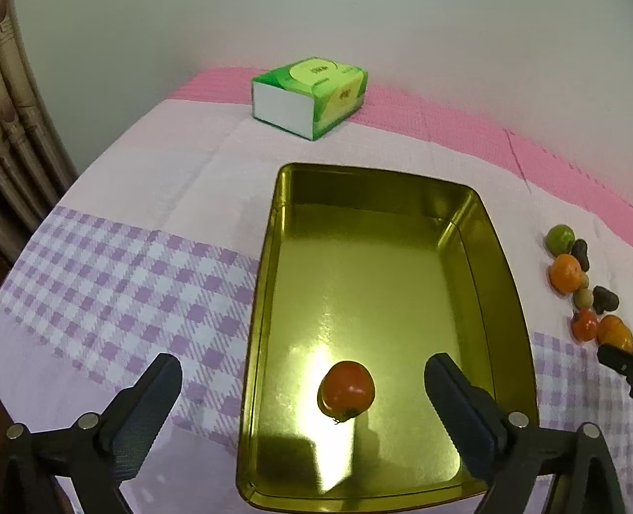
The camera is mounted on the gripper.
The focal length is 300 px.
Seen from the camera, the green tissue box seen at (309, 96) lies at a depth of 0.297 metres.
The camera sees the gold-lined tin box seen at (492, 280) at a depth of 0.210 metres.
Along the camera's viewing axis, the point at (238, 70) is 0.475 metres out.
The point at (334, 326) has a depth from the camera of 0.209 metres.
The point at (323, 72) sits 0.328 metres from the camera.
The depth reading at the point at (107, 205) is 0.261 metres.
